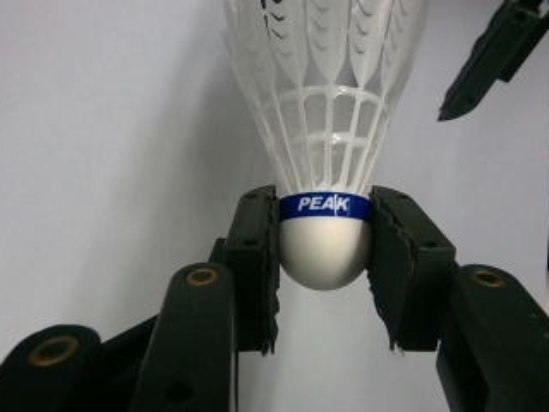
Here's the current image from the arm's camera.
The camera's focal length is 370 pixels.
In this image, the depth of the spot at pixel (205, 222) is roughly 8.0 inches.
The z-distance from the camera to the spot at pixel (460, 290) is 2.6 inches.
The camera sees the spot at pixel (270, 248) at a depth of 3.3 inches.
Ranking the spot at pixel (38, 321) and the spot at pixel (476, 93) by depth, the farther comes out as the spot at pixel (38, 321).
